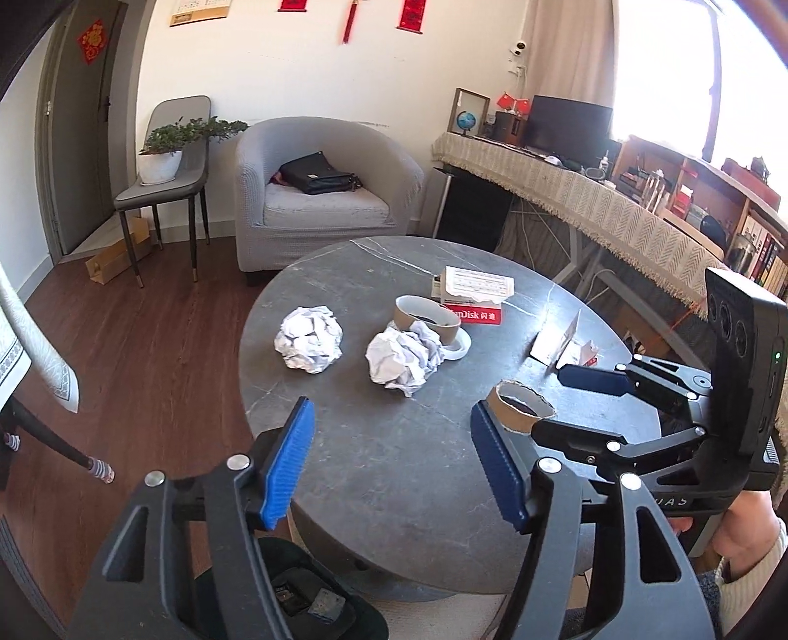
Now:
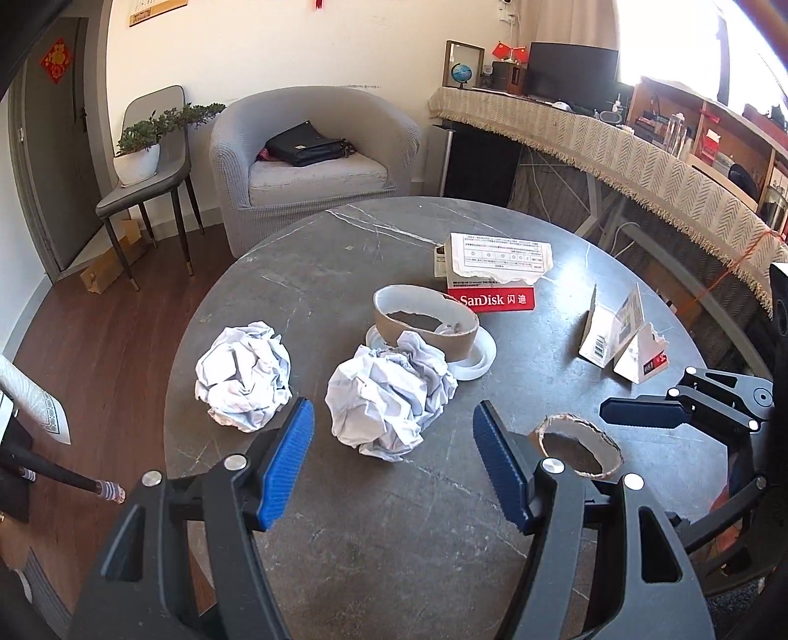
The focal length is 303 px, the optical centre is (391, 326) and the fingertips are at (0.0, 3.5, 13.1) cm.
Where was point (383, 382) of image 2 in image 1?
[403, 345]
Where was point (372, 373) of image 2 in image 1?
[398, 339]
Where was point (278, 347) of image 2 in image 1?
[335, 323]
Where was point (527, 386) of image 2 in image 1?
[490, 369]
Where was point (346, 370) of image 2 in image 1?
[382, 337]
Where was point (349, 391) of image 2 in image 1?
[384, 348]
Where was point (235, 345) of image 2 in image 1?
[312, 315]
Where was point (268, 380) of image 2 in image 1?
[332, 339]
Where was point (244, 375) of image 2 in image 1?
[318, 333]
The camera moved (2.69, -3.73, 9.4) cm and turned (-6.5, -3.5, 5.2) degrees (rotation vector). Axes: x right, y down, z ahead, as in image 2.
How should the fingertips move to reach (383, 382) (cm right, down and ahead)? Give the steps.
Same point in image 1: (403, 345)
Lens distortion: small
With the camera's turn undone = (403, 345) rotated by (6.5, 3.5, -5.2) degrees = (422, 309)
Parallax in y = 309 − 382 = -73 px
Pixels from centre = 309 − 326 = -17 px
Depth = (focal length × move down − pixels from centre × move ahead) ÷ parallax = (303 × (-3.73) − (-17) × 9.4) ÷ (-73) = (-1130.19 − (-159.8)) ÷ (-73) = -970.39 ÷ (-73) = 13.3 cm
Right of the camera = (x − centre x) × depth ÷ focal length = (383 − 391) × 13.3 ÷ 303 = -0.4 cm
Down from the camera = (y − centre y) × depth ÷ focal length = (382 − 326) × 13.3 ÷ 303 = 2.5 cm
From the fingertips = (right, down, depth) − fingertips = (-0.4, 2.5, 13.3) − (0.0, 3.5, 13.1) = (-0.4, -1.0, 0.2) cm
Between the fingers? maybe
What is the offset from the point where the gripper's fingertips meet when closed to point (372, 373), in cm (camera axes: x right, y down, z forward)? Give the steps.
Same point in image 1: (398, 339)
Lens distortion: small
With the camera's turn undone = (398, 339) rotated by (6.5, 3.5, -5.2) degrees = (416, 303)
Parallax in y = 303 − 373 = -70 px
Pixels from centre = 303 − 326 = -23 px
Depth = (focal length × move down − pixels from centre × move ahead) ÷ parallax = (303 × (-3.73) − (-23) × 9.4) ÷ (-70) = (-1130.19 − (-216.2)) ÷ (-70) = -913.99 ÷ (-70) = 13.1 cm
Right of the camera = (x − centre x) × depth ÷ focal length = (372 − 391) × 13.1 ÷ 303 = -0.8 cm
Down from the camera = (y − centre y) × depth ÷ focal length = (373 − 326) × 13.1 ÷ 303 = 2.0 cm
From the fingertips = (right, down, depth) − fingertips = (-0.8, 2.0, 13.1) − (0.0, 3.5, 13.1) = (-0.8, -1.5, 0.0) cm
Between the fingers? maybe
